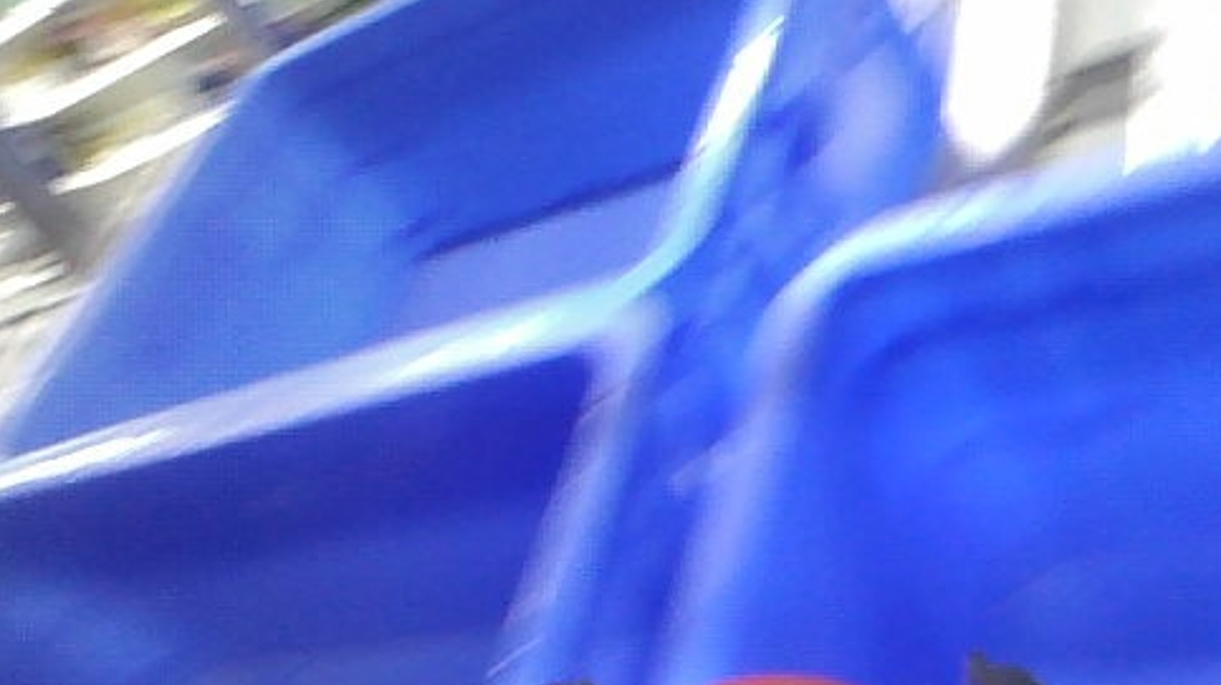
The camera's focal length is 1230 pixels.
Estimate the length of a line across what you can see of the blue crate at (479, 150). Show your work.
Actual span ~ 46.2 cm
Opposite edges: (1, 424), (891, 17)
Span in the image = sqrt((891 - 1)**2 + (424 - 17)**2) = 979 px
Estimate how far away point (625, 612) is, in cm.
33.1
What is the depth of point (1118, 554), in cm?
41.2
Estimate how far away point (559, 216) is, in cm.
77.6
